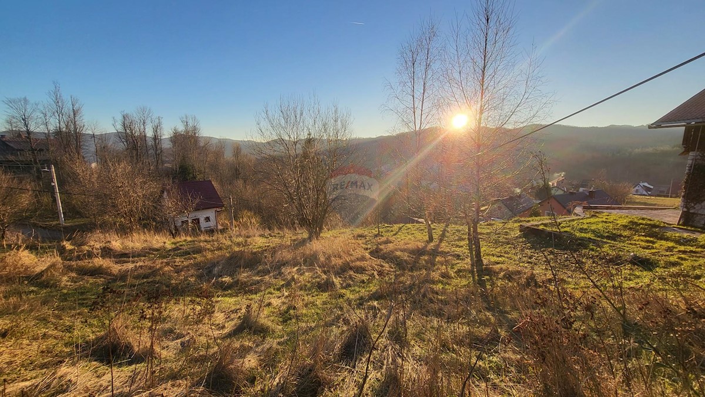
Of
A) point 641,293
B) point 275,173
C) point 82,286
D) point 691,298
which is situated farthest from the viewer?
point 275,173

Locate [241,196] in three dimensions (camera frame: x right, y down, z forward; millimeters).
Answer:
(-11698, -216, 26641)

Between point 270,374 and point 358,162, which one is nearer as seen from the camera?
point 270,374

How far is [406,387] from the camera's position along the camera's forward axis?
1.94 metres

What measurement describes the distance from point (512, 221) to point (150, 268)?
14789 mm

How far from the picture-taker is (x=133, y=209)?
13.4m

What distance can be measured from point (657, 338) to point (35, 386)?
203 inches

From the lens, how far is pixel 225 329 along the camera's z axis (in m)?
3.27

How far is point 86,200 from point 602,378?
2659cm

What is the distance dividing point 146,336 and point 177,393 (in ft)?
4.08

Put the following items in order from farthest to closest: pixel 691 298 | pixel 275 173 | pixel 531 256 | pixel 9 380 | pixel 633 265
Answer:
pixel 275 173, pixel 531 256, pixel 633 265, pixel 691 298, pixel 9 380

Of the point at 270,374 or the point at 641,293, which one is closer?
the point at 270,374

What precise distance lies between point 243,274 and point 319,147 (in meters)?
7.73

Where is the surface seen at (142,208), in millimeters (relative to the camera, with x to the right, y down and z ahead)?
(-11455, 529, 13828)

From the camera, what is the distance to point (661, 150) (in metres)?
65.0

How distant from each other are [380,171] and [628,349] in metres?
12.7

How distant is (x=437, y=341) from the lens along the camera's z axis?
2.59m

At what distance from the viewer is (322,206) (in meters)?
12.7

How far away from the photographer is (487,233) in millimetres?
10867

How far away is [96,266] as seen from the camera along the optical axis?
5551 mm

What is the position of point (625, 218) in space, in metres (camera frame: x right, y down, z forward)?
(9.69, 0.70, 9.00)

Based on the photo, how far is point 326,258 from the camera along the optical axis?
6750 mm

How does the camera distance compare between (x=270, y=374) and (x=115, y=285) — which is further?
(x=115, y=285)
